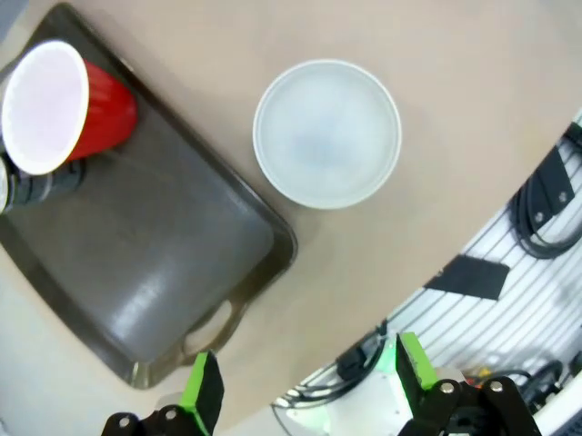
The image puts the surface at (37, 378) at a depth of 0.396 m.
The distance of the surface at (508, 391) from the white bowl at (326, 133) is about 0.242 m.
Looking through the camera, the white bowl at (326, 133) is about 0.275 m away.
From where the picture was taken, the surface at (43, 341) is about 0.365 m away.
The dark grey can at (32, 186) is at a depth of 0.210 m.
